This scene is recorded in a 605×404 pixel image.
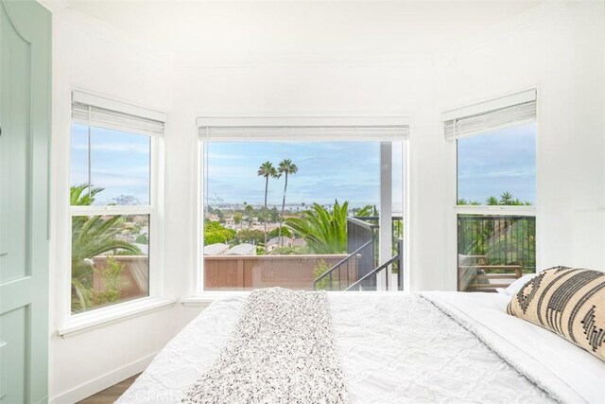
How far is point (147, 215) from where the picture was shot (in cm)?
280

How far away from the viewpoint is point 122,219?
2.66 meters

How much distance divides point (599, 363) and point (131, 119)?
2925mm

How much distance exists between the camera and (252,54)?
2.76 m

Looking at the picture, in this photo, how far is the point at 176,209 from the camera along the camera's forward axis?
2.85m

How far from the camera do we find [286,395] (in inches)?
35.7

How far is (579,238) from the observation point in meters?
1.96

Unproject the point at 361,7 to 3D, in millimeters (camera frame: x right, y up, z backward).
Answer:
(370, 1220, -2145)

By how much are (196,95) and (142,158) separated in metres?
0.68

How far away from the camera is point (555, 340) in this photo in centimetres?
117

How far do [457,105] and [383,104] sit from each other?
22.4 inches

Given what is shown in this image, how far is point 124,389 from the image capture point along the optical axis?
7.88 feet

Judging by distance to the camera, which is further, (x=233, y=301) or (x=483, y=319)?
(x=233, y=301)

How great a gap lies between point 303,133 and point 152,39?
4.40 ft

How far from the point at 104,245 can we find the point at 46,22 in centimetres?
148

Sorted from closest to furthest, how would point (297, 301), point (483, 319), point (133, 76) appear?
point (483, 319) < point (297, 301) < point (133, 76)

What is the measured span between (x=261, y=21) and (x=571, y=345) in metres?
2.36

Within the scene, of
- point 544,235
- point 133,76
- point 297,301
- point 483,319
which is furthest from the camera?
point 133,76

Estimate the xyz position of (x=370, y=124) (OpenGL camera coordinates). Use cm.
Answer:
(56, 64, -285)

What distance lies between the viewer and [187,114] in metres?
2.85

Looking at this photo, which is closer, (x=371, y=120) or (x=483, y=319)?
(x=483, y=319)

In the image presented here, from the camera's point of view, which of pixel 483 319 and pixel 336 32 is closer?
pixel 483 319

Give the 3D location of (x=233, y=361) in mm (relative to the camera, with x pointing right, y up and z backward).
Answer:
(-220, -513, -1099)
